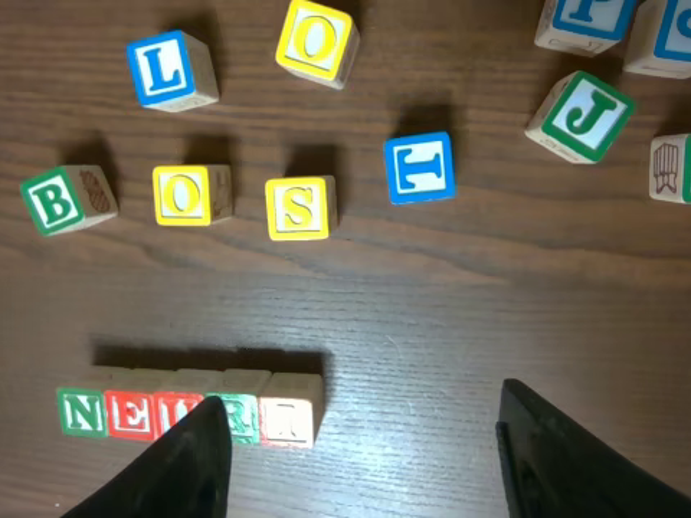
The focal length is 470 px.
gripper translation to the block seen at x=320, y=36 - Left: 1.4 cm, up: 7.4 cm, forward: 16.1 cm
the wooden cube seen at x=685, y=29 left-right offset - Right: 13.8 cm
the green-edged cube seen at x=68, y=194 lateral offset from jaws - Left: 14.8 cm
gripper-frame up/down to the wooden cube seen at x=685, y=29 - Up: 7.7 cm
